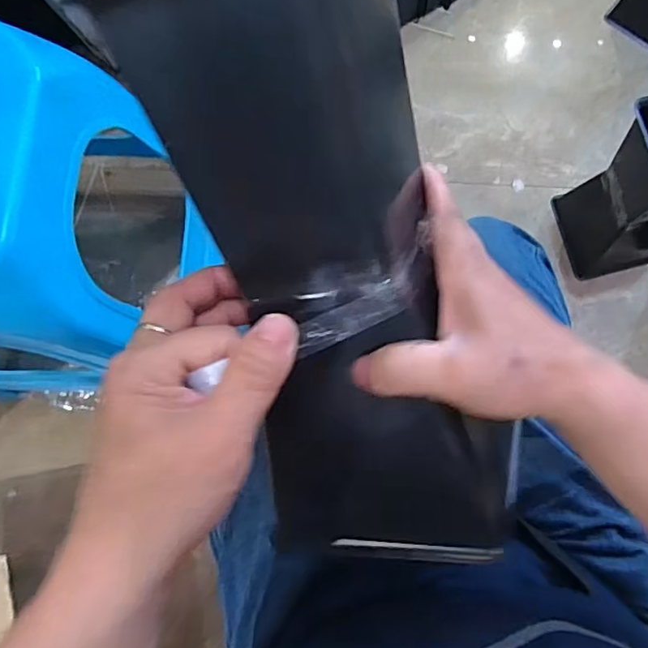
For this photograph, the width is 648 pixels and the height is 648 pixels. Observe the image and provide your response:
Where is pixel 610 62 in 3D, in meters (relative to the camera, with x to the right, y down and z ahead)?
(0.503, -0.459, 0.830)

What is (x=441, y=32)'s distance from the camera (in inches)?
35.45

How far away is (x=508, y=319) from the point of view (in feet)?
0.809

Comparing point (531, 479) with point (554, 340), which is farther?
point (531, 479)

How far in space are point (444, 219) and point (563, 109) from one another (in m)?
0.724

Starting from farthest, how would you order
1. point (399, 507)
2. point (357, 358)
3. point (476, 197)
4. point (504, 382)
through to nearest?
point (476, 197) > point (399, 507) > point (357, 358) > point (504, 382)

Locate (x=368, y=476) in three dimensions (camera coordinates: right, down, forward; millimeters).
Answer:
(27, 82, 291)

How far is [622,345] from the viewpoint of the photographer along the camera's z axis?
750mm

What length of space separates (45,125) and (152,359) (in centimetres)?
34.4

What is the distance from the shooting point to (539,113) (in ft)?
2.738

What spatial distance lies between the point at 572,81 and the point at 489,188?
0.829 feet

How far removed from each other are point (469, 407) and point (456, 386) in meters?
0.013

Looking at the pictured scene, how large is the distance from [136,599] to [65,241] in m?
0.366

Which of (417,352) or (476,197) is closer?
(417,352)

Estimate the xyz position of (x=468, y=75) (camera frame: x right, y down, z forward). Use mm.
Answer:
(258, -441, 875)

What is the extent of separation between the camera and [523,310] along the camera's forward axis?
0.829 feet

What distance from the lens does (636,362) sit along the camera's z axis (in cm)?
74.2

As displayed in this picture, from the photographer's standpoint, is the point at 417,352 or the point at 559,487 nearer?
the point at 417,352

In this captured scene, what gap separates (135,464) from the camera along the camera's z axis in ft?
0.720

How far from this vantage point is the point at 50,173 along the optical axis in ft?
1.584

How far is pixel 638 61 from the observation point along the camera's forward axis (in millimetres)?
825

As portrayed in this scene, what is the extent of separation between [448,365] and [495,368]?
0.023 m

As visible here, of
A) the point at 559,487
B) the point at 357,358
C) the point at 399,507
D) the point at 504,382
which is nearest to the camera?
the point at 504,382
